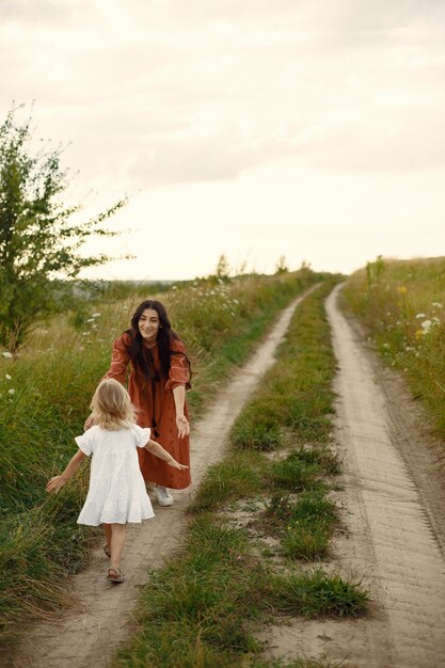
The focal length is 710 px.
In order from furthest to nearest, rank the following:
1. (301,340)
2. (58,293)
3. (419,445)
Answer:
(301,340) > (58,293) > (419,445)

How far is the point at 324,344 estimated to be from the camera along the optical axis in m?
15.0

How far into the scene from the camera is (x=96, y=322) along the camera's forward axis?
11133mm

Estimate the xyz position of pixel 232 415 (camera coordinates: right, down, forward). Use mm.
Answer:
(127, 1081, 9367)

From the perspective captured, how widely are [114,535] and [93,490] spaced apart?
327mm

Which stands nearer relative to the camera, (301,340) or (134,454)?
(134,454)

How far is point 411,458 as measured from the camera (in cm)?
756

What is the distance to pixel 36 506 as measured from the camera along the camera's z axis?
546cm

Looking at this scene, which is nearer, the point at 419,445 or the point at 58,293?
the point at 419,445

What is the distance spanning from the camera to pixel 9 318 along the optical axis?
11.5 m

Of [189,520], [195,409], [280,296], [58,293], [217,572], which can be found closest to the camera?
[217,572]

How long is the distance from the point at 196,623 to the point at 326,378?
7504mm

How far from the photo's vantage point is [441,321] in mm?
10609

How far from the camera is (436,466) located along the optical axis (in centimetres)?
720

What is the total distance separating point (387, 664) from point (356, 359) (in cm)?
1057

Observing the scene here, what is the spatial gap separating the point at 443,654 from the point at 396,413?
19.7 ft

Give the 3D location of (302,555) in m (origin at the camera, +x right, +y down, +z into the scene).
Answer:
(0.54, 1.50, 4.79)

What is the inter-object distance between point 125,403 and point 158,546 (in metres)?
1.20

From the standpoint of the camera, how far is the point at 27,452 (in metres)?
5.93

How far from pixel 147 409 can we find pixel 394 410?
4.53 meters

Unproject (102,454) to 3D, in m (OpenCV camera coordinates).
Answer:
(-0.80, 0.81, 4.75)

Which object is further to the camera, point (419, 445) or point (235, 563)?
point (419, 445)

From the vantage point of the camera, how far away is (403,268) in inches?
1005
